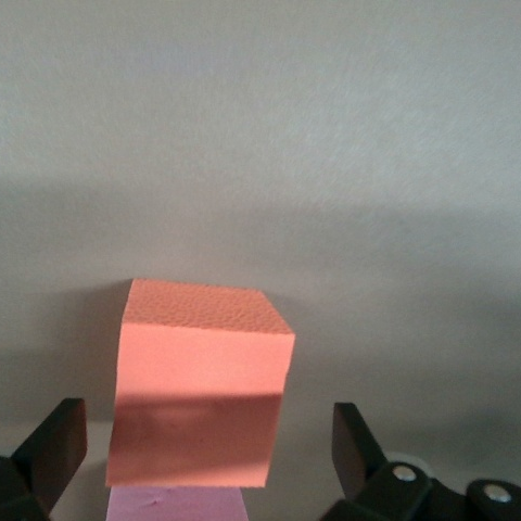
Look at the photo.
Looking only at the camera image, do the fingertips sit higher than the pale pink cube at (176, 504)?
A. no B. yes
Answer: B.
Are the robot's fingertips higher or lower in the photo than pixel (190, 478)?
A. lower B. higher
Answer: B.
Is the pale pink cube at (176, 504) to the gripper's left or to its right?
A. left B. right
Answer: A.
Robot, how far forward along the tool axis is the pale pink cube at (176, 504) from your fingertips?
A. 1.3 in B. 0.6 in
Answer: B.
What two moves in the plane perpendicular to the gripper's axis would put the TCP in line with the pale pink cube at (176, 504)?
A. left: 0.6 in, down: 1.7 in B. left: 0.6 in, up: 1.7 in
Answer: A.
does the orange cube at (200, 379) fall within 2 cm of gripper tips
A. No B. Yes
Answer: A.
